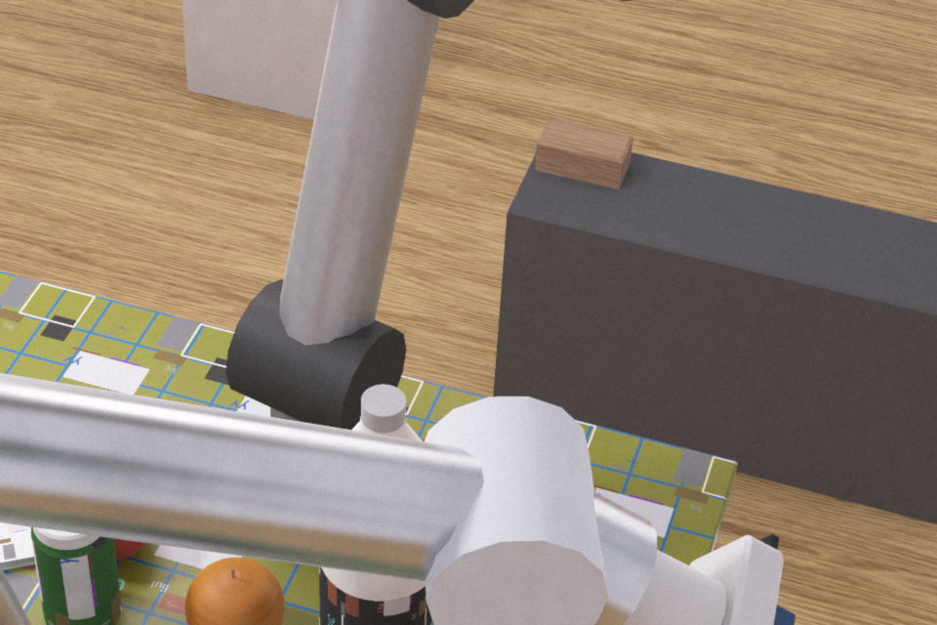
The direct distance between the jar at pixel column 76, row 577 and the spot at column 404, row 122 works out to 0.42m.
From the camera's viewpoint, the closer of the spot at column 100, row 39 and the spot at column 203, row 553 is the spot at column 203, row 553.
The camera is separated from the spot at column 201, row 523 by 0.96m.
In this image, the depth of the spot at column 781, row 546 is roughly 2.74m.
The spot at column 888, row 139 and the spot at column 272, row 413 sit about 2.09m from each other.
